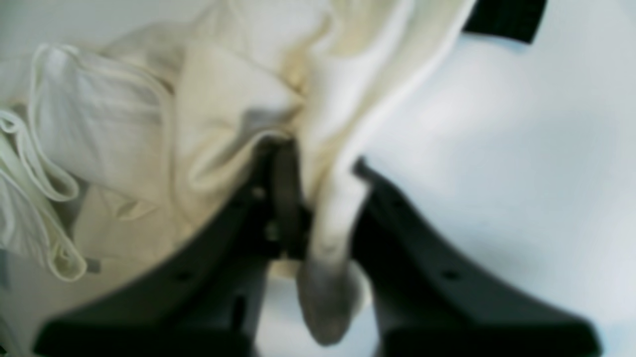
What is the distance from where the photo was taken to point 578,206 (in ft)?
0.281

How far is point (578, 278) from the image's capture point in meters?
0.087

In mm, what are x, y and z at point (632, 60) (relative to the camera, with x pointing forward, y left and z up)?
(79, -93, 35)

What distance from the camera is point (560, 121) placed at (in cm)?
8.6

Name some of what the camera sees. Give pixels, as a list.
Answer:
- shirt [124,123]

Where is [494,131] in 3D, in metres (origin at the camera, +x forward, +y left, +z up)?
(0.094, -0.061, 0.016)

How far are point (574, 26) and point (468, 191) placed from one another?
2.37 inches

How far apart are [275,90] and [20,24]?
0.237 metres

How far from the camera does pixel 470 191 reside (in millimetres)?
96

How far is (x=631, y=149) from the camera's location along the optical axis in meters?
0.080

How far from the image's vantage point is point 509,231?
9.2 centimetres

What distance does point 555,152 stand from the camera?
87 millimetres

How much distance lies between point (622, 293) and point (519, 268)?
28 millimetres

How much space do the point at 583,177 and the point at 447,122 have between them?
0.044 m

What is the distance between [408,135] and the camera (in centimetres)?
10.3
